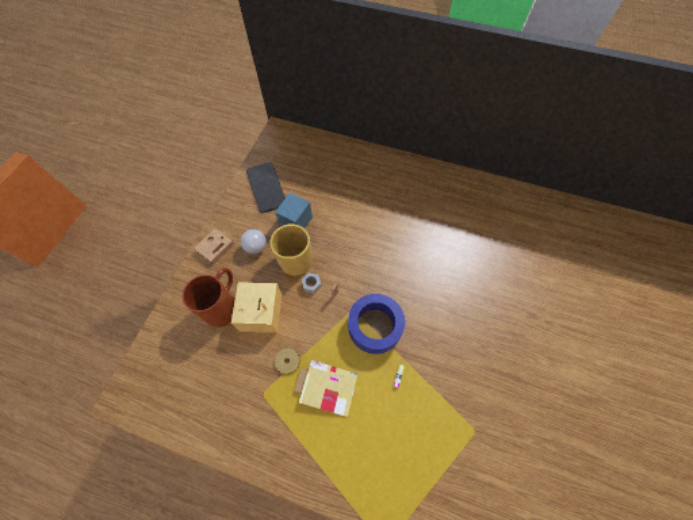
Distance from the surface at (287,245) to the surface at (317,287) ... 125 millimeters
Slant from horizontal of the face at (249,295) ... 0 degrees
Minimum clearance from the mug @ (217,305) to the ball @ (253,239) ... 66 millimeters
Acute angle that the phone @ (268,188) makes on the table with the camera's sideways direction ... 69 degrees
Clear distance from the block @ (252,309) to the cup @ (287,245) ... 46 millimeters
